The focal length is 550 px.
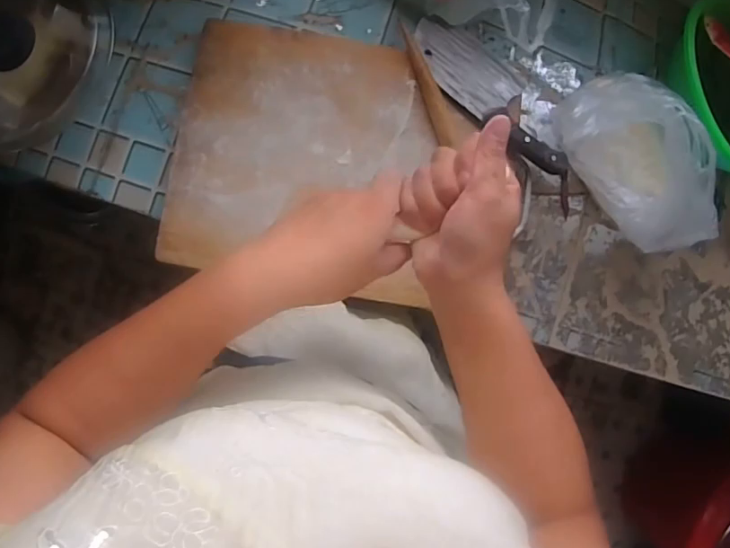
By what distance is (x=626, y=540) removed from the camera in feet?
4.733

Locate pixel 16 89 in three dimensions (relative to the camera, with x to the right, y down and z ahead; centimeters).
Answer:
(-43.1, -22.6, 56.1)

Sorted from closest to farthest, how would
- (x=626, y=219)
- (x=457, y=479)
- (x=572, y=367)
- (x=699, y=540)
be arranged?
1. (x=457, y=479)
2. (x=626, y=219)
3. (x=699, y=540)
4. (x=572, y=367)

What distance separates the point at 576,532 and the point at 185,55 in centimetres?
64.7

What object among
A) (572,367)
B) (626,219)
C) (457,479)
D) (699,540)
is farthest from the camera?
(572,367)

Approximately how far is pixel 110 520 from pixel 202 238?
0.440m

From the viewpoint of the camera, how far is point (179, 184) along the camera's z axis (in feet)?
1.941

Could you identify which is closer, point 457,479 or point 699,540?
point 457,479

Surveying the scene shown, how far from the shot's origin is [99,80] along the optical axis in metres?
0.593

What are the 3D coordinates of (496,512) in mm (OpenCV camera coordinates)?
(66, 116, 247)

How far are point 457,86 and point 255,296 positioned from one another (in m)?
0.424

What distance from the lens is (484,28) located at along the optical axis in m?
0.672

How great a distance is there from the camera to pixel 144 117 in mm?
609

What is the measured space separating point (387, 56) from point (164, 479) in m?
0.546

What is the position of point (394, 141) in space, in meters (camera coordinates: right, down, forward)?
(0.035, -0.151, 0.623)

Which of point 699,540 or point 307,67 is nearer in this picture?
point 307,67

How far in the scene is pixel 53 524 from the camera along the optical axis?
7.02 inches

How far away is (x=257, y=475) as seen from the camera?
228 mm

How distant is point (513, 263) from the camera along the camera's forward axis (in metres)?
0.674

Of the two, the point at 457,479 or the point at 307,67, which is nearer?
the point at 457,479

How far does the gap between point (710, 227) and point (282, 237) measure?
0.551 metres

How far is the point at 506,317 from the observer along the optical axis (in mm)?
356

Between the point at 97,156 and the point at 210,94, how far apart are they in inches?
6.34
